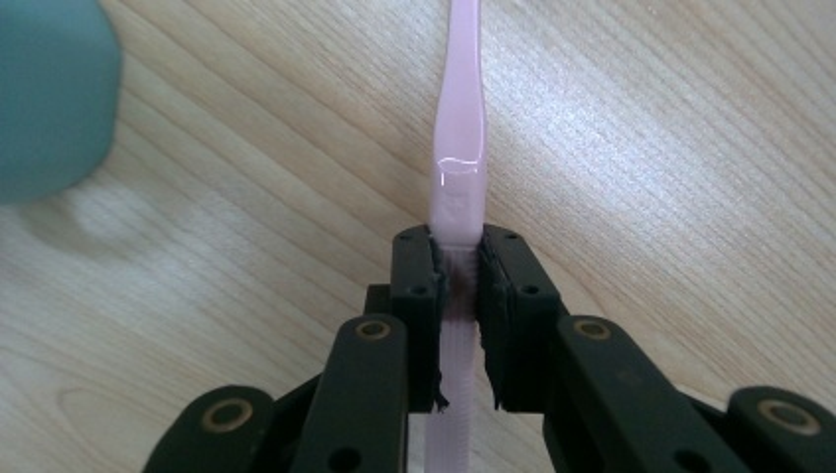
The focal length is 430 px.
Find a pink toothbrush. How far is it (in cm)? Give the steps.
Position in the image: (460, 172)
Opposite edges: (435, 235), (480, 237)
Span in the image = √((480 - 435)² + (237 - 235)²) = 45 px
True span ≈ 1.0 cm
Depth = focal length × true span / span in the image = 430 × 1.0 / 45 = 9.6 cm
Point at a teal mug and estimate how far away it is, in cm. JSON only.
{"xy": [60, 46], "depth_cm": 10.0}
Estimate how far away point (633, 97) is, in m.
0.120
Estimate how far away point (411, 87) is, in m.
0.121
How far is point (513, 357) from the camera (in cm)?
7.7
